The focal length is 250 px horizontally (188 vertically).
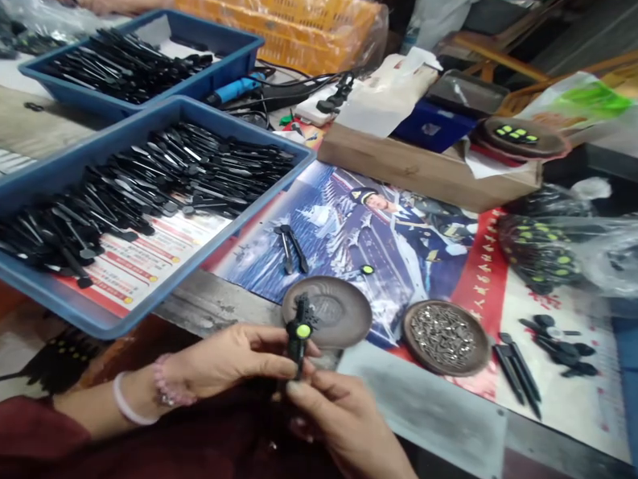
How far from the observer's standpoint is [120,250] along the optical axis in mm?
293

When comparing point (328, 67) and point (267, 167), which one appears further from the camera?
point (328, 67)

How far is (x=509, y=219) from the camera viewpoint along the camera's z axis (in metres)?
0.563

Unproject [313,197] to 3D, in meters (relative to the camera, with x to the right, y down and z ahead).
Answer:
(-0.012, -0.098, 0.465)

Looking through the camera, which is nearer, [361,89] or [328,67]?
[361,89]

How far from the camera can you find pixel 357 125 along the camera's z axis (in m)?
0.436

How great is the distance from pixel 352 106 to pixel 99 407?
56.7 cm

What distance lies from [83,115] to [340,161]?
0.535m

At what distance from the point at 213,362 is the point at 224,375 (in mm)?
16

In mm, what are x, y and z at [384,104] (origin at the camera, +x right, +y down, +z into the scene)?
(86, -251, 396)

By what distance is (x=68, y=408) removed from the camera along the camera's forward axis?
177 millimetres

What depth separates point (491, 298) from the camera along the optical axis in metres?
0.470

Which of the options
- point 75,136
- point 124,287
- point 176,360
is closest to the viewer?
point 176,360

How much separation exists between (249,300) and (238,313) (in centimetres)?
2.7

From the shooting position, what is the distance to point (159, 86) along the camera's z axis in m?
0.397

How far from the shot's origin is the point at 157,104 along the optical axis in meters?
0.367

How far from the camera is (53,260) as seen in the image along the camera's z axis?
0.803ft

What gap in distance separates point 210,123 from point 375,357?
534mm

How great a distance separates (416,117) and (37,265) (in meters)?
0.572

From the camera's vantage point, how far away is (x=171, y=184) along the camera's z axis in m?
0.358

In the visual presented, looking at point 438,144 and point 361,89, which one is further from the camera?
point 438,144

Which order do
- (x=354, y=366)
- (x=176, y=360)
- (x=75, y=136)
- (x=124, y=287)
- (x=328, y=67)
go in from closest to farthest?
(x=176, y=360), (x=124, y=287), (x=354, y=366), (x=75, y=136), (x=328, y=67)

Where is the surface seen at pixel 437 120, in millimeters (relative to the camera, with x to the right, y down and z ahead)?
(158, -221, 416)
